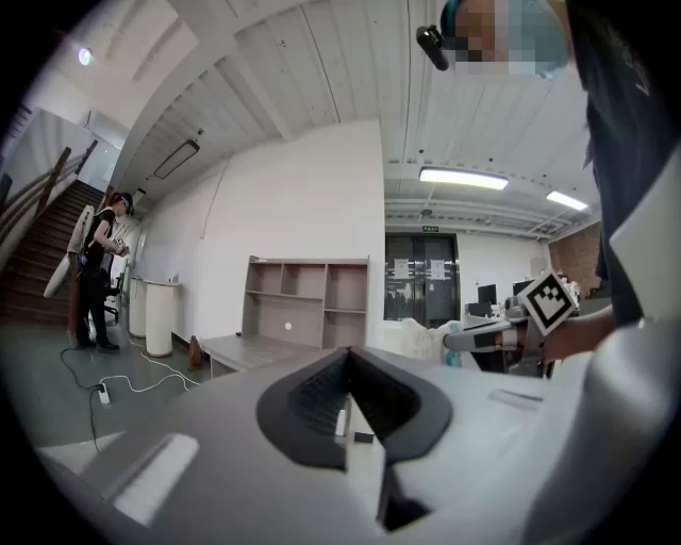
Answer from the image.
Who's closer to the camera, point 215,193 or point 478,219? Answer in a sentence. Point 215,193 is closer.
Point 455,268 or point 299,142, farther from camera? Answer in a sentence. I think point 455,268.
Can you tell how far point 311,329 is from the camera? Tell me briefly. Looks like 104 centimetres.
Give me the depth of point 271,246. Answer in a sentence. The depth is 123 centimetres.
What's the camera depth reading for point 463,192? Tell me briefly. Close to 227 centimetres.
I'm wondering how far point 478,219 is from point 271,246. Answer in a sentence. It comes to 429 centimetres.
